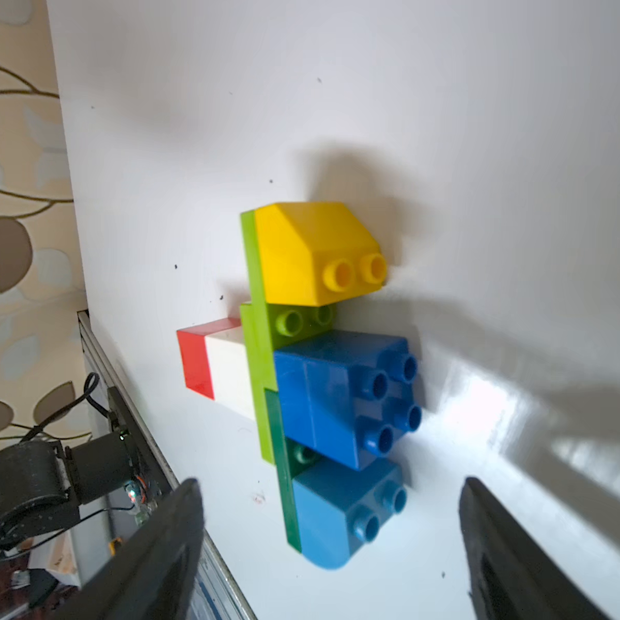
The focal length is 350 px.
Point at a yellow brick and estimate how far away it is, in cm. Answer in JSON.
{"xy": [324, 265], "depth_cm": 9.7}
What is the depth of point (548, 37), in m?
0.072
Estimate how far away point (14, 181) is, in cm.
51.5
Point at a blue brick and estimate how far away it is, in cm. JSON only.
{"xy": [344, 373], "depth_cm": 9.7}
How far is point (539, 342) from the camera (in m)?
0.086
